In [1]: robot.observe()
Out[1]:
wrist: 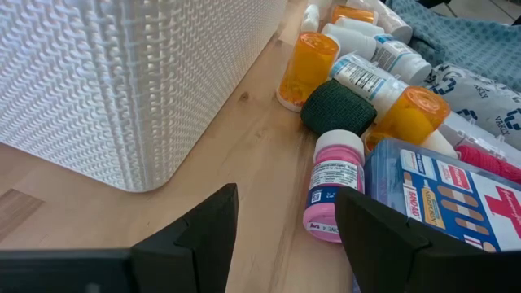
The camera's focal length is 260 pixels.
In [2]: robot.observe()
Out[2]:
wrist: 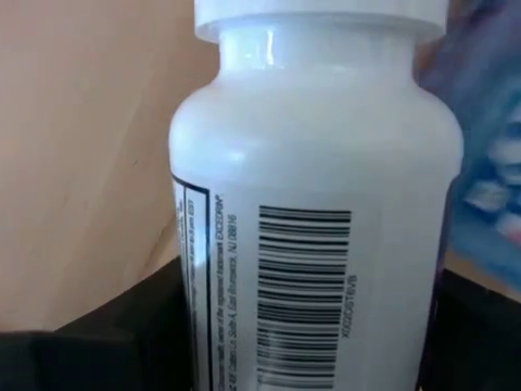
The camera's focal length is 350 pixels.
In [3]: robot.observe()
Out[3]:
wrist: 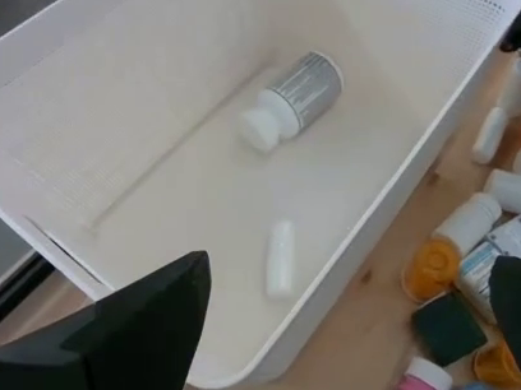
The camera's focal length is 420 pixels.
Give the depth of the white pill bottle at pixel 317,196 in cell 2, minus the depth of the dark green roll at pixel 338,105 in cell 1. -17.4 cm
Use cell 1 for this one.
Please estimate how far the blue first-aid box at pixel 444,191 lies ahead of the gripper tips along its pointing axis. about 6.2 cm
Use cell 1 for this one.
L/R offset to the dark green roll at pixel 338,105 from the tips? right: 5.5 cm
